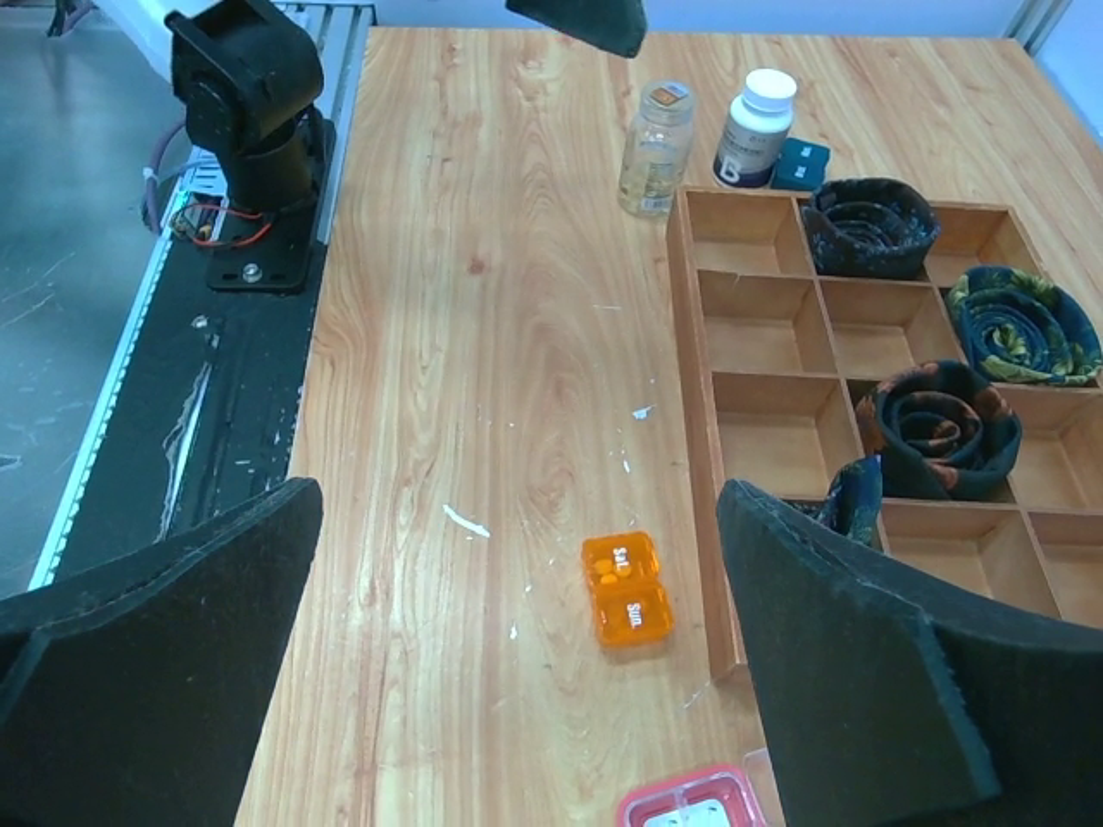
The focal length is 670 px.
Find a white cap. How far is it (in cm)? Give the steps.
Position in the image: (771, 87)
Endpoints: (743, 90), (797, 90)
Size in the image = 797 - 743 = 54 px
Actual size: about 4.1 cm
Distance from the camera = focal length * actual size / size in the image = 670 * 4.1 / 54 = 50.9 cm
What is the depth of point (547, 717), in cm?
34.4
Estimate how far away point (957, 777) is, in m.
0.07
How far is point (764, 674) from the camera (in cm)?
12.1
